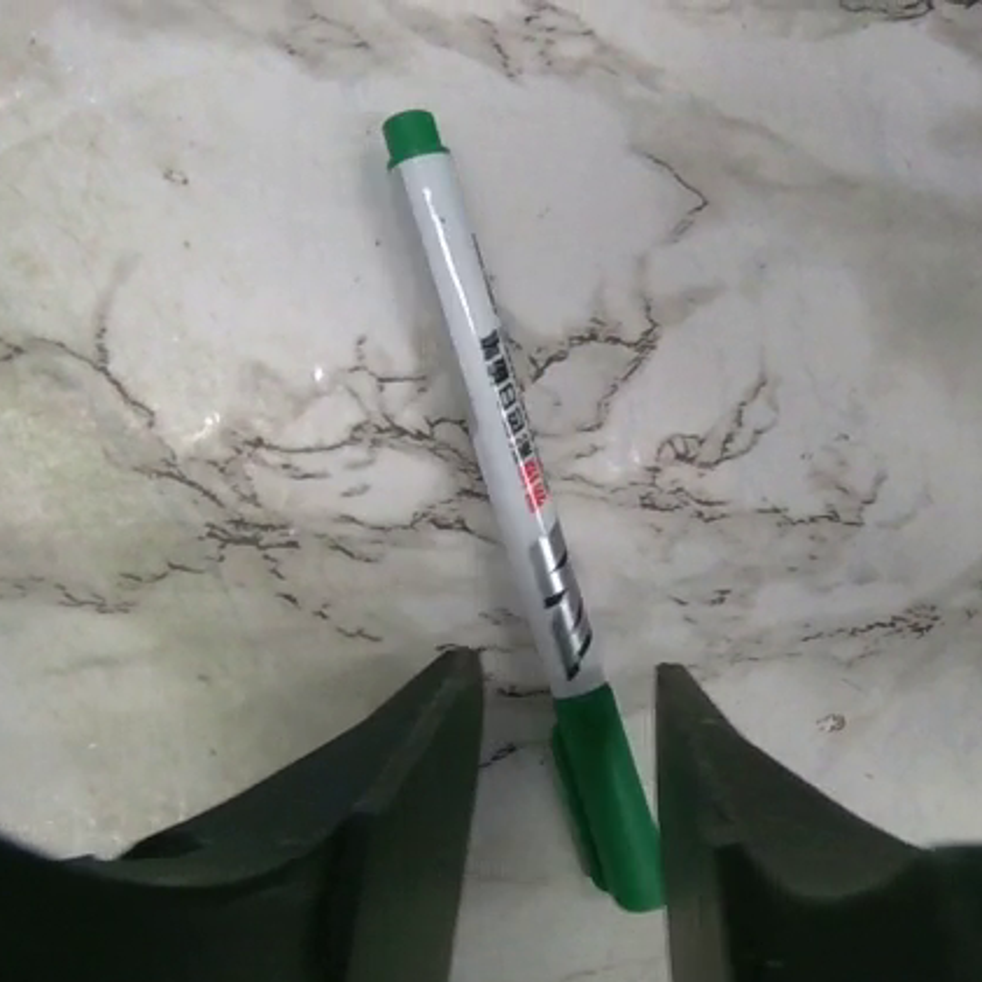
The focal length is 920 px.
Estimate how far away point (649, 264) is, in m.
0.17
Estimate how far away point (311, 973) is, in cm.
6.7
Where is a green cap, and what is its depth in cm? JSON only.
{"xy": [411, 134], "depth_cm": 15.1}
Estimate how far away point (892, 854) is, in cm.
7.5
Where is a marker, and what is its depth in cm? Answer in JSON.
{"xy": [614, 826], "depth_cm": 16.5}
